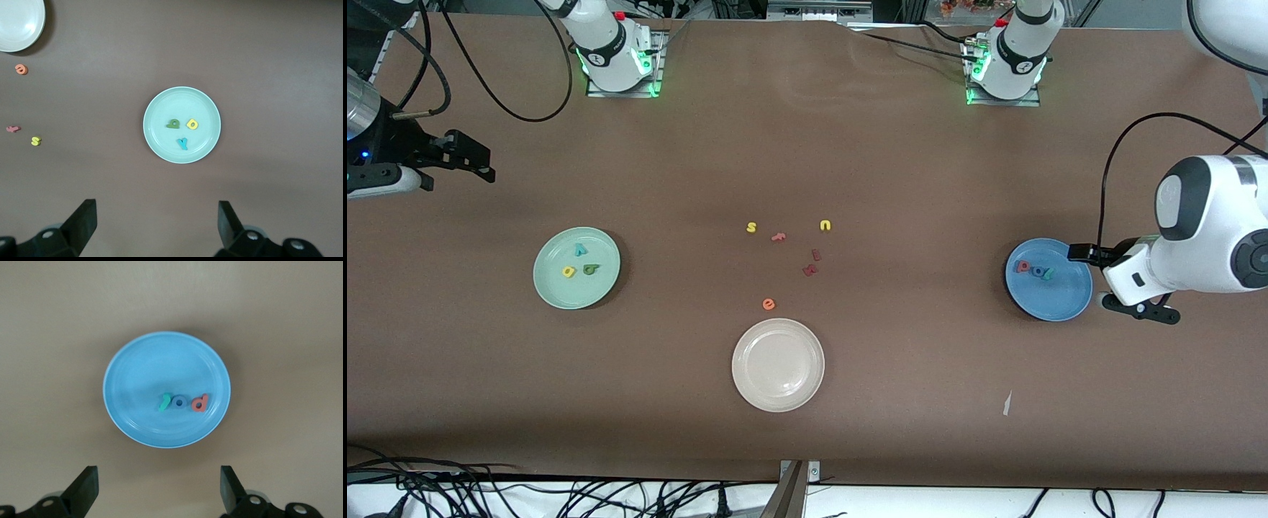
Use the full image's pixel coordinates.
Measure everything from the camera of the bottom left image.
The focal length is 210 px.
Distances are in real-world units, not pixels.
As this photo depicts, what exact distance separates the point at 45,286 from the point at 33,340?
81 millimetres

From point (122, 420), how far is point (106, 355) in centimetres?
10.8

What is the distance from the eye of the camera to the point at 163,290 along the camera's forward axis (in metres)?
0.29

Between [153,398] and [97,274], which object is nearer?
[97,274]

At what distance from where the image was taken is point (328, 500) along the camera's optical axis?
1.489 ft

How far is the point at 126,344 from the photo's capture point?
29.2cm

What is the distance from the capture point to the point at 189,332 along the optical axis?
0.32 meters

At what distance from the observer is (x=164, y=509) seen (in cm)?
45.0

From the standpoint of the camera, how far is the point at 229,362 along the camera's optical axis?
1.095ft

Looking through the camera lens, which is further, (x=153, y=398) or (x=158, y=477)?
(x=158, y=477)

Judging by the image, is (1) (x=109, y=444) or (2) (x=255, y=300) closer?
(2) (x=255, y=300)

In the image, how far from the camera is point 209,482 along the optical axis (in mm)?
426

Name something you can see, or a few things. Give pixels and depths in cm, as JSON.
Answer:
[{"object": "blue plate", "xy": [144, 371], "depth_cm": 33.0}]

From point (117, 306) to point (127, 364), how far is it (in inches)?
3.36

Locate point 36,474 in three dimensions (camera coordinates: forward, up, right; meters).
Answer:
(0.405, -0.163, -0.268)

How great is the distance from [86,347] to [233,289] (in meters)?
0.23

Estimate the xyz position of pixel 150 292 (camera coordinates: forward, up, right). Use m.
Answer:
(0.292, 0.140, -0.032)

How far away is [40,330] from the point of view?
30.6cm
